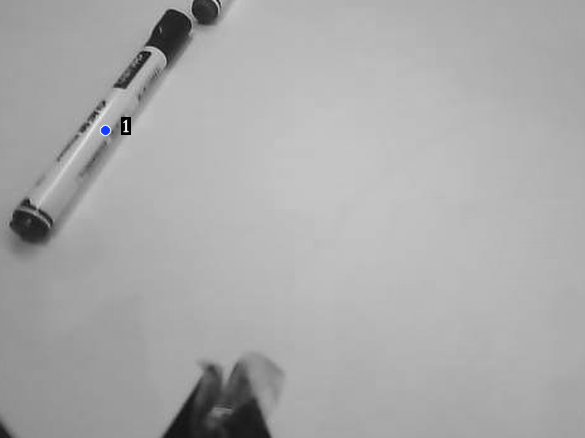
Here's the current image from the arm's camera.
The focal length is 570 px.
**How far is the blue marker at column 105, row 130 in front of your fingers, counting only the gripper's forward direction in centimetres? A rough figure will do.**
16 cm

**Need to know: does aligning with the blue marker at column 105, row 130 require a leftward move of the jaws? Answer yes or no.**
yes

